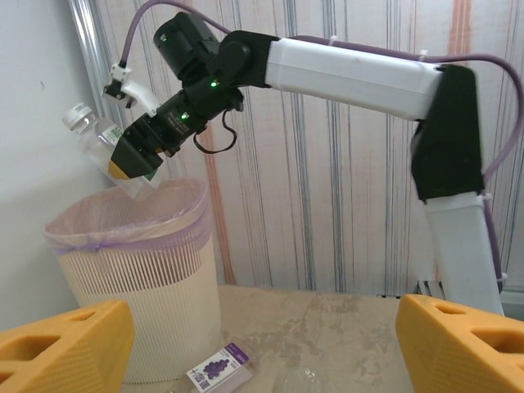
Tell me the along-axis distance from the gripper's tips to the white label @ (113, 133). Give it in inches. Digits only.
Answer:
14.7
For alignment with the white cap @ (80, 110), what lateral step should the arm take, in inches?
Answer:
left: 9.8
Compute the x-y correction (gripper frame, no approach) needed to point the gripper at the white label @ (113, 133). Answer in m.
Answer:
left: 0.210, down: 0.048
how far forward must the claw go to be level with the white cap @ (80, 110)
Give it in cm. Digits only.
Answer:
36.9
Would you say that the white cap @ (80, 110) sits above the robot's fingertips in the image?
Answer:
yes
